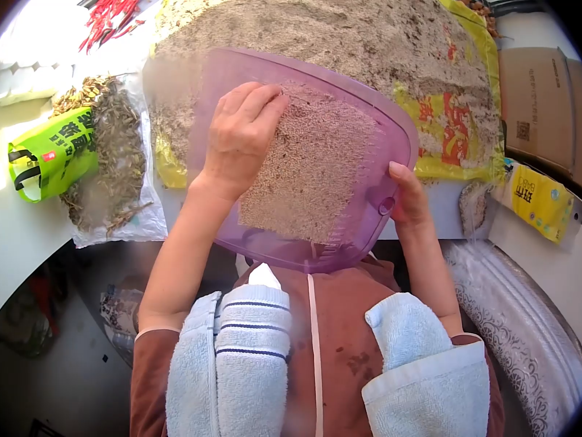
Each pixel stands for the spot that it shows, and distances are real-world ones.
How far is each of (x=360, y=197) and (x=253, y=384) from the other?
24.9cm

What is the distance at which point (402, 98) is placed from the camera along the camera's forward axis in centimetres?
43.0

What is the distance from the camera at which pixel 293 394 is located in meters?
0.13

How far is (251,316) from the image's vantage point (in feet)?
0.56

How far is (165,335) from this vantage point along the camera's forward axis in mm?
197

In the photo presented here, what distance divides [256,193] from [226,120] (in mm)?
126

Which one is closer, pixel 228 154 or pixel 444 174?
pixel 228 154

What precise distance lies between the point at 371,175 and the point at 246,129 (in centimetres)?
16.8

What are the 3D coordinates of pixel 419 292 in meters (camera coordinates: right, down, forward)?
(0.196, 0.108, 0.284)

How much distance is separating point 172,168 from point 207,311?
1.232 feet

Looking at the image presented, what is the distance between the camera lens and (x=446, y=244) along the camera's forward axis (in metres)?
0.66

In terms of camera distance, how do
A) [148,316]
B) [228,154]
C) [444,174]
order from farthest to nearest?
[444,174]
[148,316]
[228,154]

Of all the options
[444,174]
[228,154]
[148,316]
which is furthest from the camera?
[444,174]

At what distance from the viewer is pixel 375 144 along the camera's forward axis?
0.855 ft

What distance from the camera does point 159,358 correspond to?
172 mm

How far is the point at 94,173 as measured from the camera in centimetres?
44.8

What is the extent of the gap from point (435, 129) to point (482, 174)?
235 mm

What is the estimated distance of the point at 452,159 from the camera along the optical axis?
485 millimetres

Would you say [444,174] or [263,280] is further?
[444,174]

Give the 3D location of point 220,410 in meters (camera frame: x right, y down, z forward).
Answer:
(-0.047, 0.131, 0.106)

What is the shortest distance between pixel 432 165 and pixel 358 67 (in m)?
0.30

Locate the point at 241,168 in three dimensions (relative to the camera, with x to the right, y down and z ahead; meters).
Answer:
(-0.048, -0.049, 0.212)
